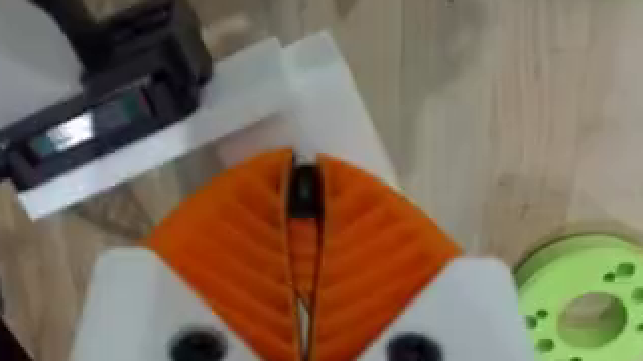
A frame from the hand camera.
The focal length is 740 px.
### the depth at the surface at (206,297), in inches? Use a full sentence.
In camera coordinates, the surface at (206,297) has a depth of 6.1 in.

### Camera distance of the surface at (472,224), in inches? Use a full sentence.
The photo places the surface at (472,224) at a depth of 16.0 in.

### how far is it the surface at (63,113) to the surface at (206,297)
Answer in inches. Use a full sentence.
The surface at (63,113) and the surface at (206,297) are 2.1 in apart.

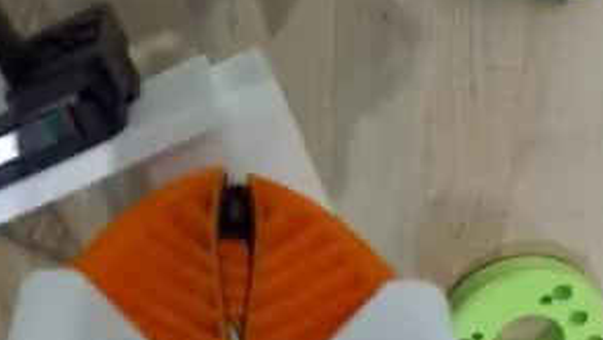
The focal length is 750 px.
### the depth at the surface at (525,56), in inches? Use a full sentence.
In camera coordinates, the surface at (525,56) has a depth of 14.8 in.

### Camera distance of the surface at (64,58), in inches? Use a full sentence.
The photo places the surface at (64,58) at a depth of 7.0 in.

### how far is it the surface at (167,332) to the surface at (23,167)
Answer in inches. Use a full sentence.
The surface at (167,332) and the surface at (23,167) are 2.1 in apart.

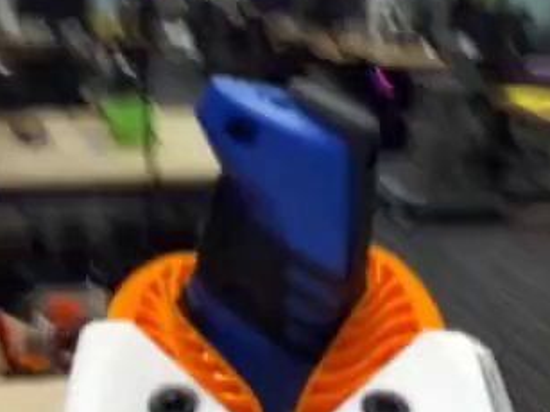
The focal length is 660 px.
### the depth at the surface at (486,285), in inches? Use a full sentence.
In camera coordinates, the surface at (486,285) has a depth of 131.1 in.

### Camera distance of the surface at (506,255), in inches? Use a full sentence.
The photo places the surface at (506,255) at a depth of 145.9 in.

### how far is it the surface at (486,285) to the surface at (538,228)
Answer in inches. Use a full sentence.
The surface at (486,285) and the surface at (538,228) are 39.7 in apart.

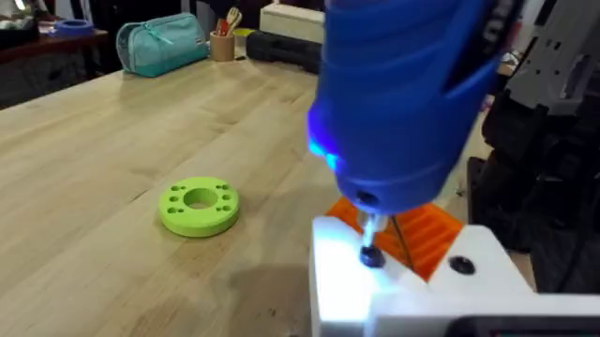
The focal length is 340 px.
### the depth at the surface at (298,40), in inches? Use a full sentence.
In camera coordinates, the surface at (298,40) has a depth of 34.0 in.

### Camera distance of the surface at (120,179), in inches? Use a full sentence.
The photo places the surface at (120,179) at a depth of 17.1 in.

### how far is it the surface at (56,108) to the surface at (178,181)
Answer in inches. Use a full sentence.
The surface at (56,108) and the surface at (178,181) are 11.6 in apart.

